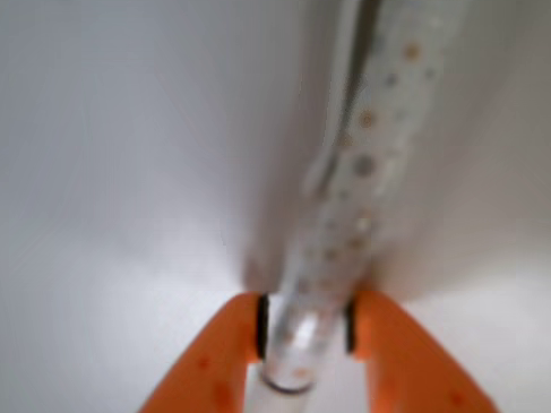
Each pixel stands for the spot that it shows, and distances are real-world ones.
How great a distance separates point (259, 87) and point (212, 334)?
0.220ft

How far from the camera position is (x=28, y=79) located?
12.8 cm

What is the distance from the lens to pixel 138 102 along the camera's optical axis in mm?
121

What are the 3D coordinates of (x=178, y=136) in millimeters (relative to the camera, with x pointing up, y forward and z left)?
(22, 122, 30)

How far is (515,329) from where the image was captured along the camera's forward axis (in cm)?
12.2

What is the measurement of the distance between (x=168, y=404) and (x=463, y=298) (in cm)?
9.7

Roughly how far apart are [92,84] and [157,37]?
0.027 metres

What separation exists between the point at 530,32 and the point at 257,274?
0.106 m

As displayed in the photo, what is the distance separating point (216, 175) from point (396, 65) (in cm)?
6.5

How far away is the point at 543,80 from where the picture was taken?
3.74 inches

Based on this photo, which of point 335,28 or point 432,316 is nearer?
point 335,28

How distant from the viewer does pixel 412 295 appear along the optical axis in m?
0.127

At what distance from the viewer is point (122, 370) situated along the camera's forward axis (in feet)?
0.543

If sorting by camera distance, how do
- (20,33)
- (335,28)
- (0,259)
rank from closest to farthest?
(335,28)
(20,33)
(0,259)

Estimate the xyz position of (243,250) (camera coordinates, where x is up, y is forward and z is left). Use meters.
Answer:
(-0.015, 0.132, 0.011)

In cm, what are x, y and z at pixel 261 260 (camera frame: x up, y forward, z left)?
(-1.8, 13.1, 0.5)

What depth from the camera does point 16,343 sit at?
0.176m

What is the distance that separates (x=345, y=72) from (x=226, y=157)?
0.045 metres

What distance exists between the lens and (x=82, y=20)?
0.117 metres

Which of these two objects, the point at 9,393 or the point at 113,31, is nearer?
the point at 113,31

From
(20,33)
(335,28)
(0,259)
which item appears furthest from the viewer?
(0,259)

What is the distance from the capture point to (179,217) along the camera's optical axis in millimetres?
133
